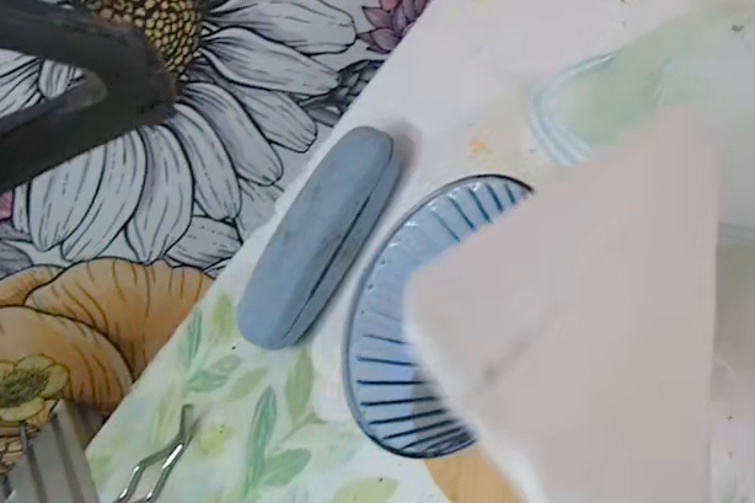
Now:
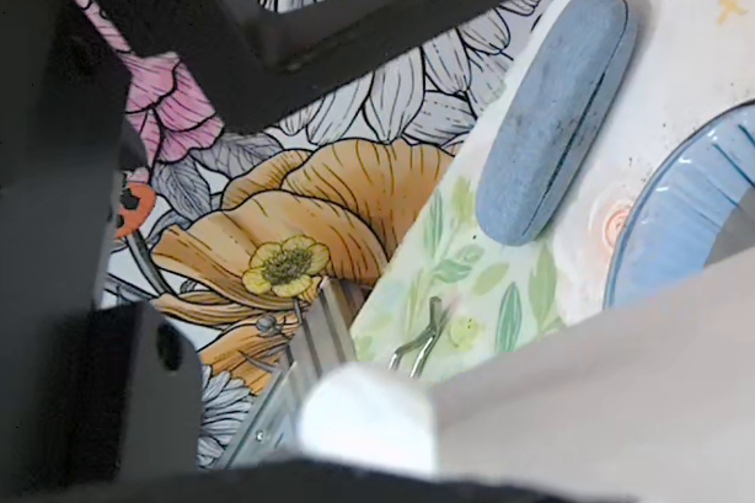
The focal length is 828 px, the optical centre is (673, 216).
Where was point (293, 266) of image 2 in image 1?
[25, 387]
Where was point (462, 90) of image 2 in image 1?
[231, 216]
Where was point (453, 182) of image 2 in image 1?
[214, 299]
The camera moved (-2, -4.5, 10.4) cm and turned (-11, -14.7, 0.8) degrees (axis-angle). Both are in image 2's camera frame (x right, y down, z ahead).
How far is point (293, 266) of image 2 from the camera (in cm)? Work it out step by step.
In image 1: (25, 387)
Lens distortion: small, but non-square pixels can throw off triangulation
Depth by eye ≈ 66.9 cm
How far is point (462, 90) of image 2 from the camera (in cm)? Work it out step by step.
In image 1: (231, 216)
Lens distortion: small, but non-square pixels can throw off triangulation
Depth by eye ≈ 65.7 cm
